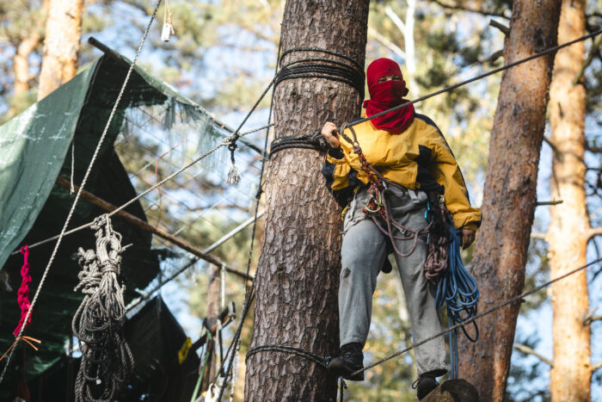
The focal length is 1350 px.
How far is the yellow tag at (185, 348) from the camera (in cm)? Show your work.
Edges: (191, 339), (178, 361)
Physical size ≈ 21.8 cm
Apparent size = √((191 − 178)² + (361 − 339)²) = 26 px
Distance = focal length × physical size ÷ apparent size = 1350 × 21.8 ÷ 26 = 1131.9 cm
